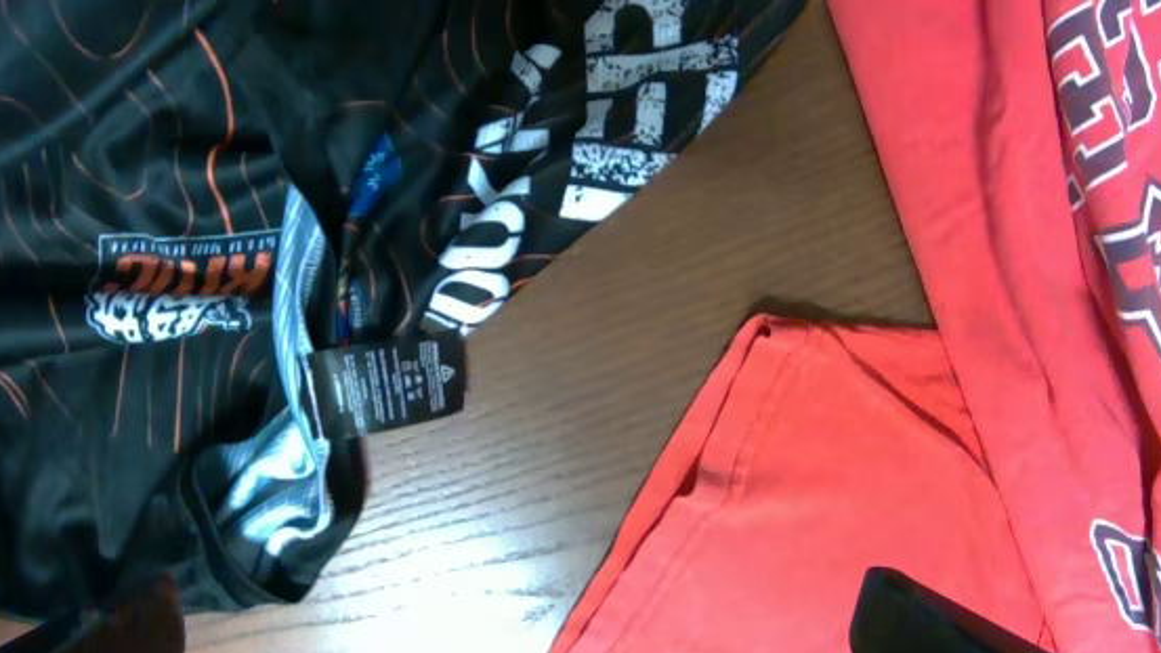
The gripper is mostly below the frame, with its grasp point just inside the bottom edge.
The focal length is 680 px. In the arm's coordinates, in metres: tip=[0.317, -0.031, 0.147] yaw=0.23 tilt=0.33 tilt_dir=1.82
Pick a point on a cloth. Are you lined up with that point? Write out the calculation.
Cloth: pixel (87, 139)
Spot straight below the gripper: (517, 427)
Error right in the picture: about -0.153 m
Error up in the picture: about 0.103 m
Picture right, in the arm's axes = (cos(yaw), sin(yaw)) = (cos(0.23), sin(0.23)) = (0.974, 0.228)
Picture up, in the arm's axes = (-sin(yaw), cos(yaw)) = (-0.228, 0.974)
Move = error right * picture right + error up * picture up = -0.153 * (0.974, 0.228) + 0.103 * (-0.228, 0.974) = (-0.173, 0.065) m
New position = tip + move = (0.317, -0.031) + (-0.173, 0.065) = (0.144, 0.034) m
Length of the move = sqrt((-0.173)^2 + 0.065^2) = 0.185 m
Lined up (within 0.02 m)? 0.185 >= 0.02, so no
